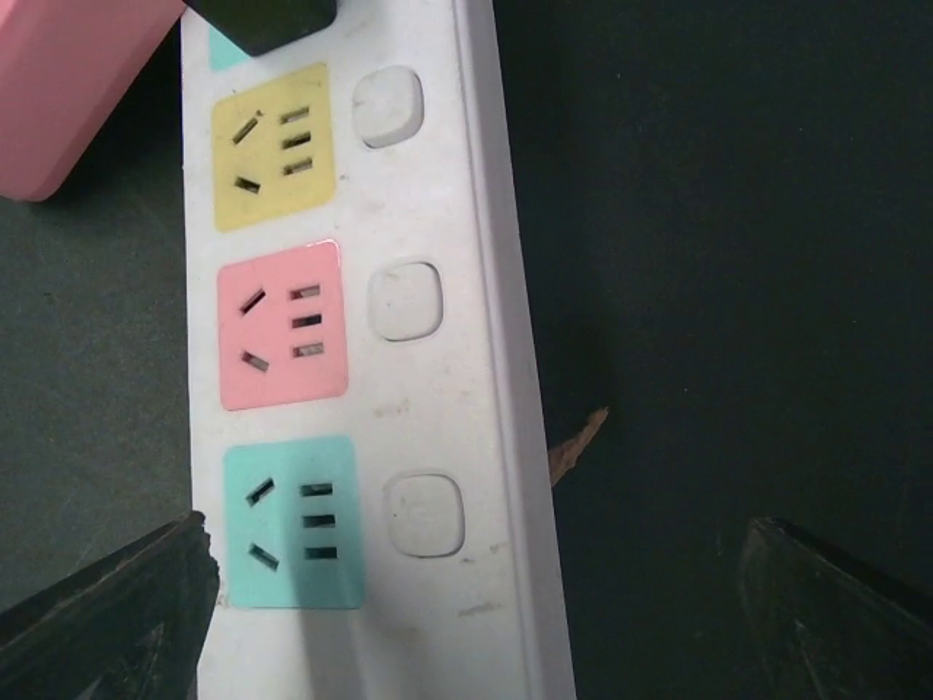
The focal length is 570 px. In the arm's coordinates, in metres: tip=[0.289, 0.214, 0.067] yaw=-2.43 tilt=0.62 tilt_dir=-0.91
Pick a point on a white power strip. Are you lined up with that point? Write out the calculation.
White power strip: at (438, 381)
Where the gripper would land if lowered straight down: (475, 542)
Offset right in the image ≈ -0.007 m
Offset up in the image ≈ 0.030 m
Image right, in the arm's axes = (cos(yaw), sin(yaw)) = (cos(-2.43), sin(-2.43)) = (-0.757, -0.653)
Image up, in the arm's axes = (-sin(yaw), cos(yaw)) = (0.653, -0.757)
Move = offset right × image right + offset up × image up = -0.007 × (-0.757, -0.653) + 0.030 × (0.653, -0.757) = (0.025, -0.018) m
Target = tip + move = (0.289, 0.214) + (0.025, -0.018) = (0.314, 0.196) m
Length of the move = √(0.025² + (-0.018)²) = 0.031 m
Lined up (within 0.02 m)? 0.031 ≥ 0.02, so no
